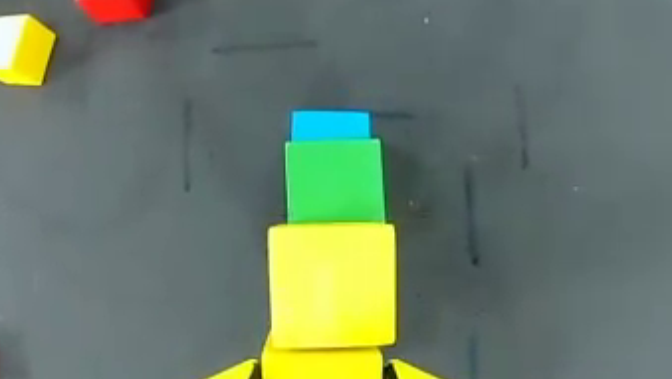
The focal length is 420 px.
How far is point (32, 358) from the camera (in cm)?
17.7
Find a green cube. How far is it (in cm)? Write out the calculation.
Position in the image: (336, 173)
Endpoints: (286, 180), (381, 180)
Apparent span = 381 - 286 = 95 px
True span ~ 2.9 cm
Distance = focal length * true span / apparent span = 420 * 2.9 / 95 = 12.8 cm
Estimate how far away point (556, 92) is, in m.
0.194
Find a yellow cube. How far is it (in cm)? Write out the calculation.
Position in the image: (332, 272)
Endpoints: (271, 287), (396, 284)
Apparent span = sqrt((396 - 271)**2 + (287 - 284)**2) = 125 px
True span ~ 3.0 cm
Distance = focal length * true span / apparent span = 420 * 3.0 / 125 = 10.1 cm
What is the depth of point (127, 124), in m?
0.181
